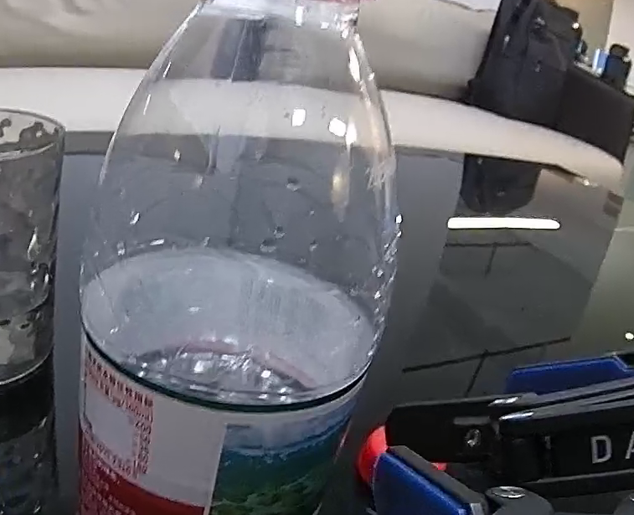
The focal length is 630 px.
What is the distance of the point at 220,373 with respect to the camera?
0.10m

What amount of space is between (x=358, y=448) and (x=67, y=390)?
122 mm

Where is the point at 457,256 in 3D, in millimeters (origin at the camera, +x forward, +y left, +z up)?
(470, -108, 2)

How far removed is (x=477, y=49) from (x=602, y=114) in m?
0.45

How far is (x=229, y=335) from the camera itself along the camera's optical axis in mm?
100

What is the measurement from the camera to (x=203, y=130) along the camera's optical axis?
0.10 m

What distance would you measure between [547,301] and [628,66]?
4253mm

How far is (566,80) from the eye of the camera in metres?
1.86

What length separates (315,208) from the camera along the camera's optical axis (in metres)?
0.10

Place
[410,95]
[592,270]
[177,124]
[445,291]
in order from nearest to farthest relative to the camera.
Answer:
[177,124] → [445,291] → [592,270] → [410,95]

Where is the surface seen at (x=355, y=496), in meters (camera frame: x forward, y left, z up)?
(0.220, -0.017, -0.087)

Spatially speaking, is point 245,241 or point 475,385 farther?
point 475,385

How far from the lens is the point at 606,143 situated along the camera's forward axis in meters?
1.82

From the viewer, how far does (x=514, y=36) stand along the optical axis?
179.7 cm

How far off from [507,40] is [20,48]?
139.2cm

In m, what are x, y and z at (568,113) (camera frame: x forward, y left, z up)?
(1.877, -0.824, 0.464)

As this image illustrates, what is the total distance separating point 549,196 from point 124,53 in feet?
3.50

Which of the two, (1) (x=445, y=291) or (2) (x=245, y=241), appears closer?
(2) (x=245, y=241)

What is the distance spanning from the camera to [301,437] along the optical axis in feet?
0.35

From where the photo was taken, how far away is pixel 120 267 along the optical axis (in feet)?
0.33

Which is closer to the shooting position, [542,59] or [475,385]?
[475,385]

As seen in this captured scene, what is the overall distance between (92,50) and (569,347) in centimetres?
130.1

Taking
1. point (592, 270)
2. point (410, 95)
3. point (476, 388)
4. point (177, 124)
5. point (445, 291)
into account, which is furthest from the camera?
point (410, 95)
